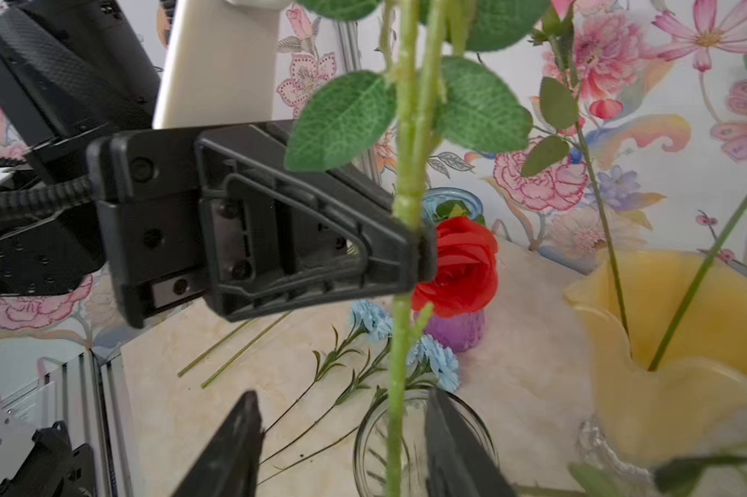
### Would a sideways shift to the camera's right take the gripper toward or away from the red rose near [464, 288]?
a. toward b. away from
a

### From the camera's view, to sweep the yellow vase near [725, 367] away from the gripper, do you sweep to the right?
a. yes b. no
a

### Which way, right or left in the image, would the yellow vase near [725, 367] be shoved if the red rose near [464, 288] were pushed straight into it?
a. left b. right
b

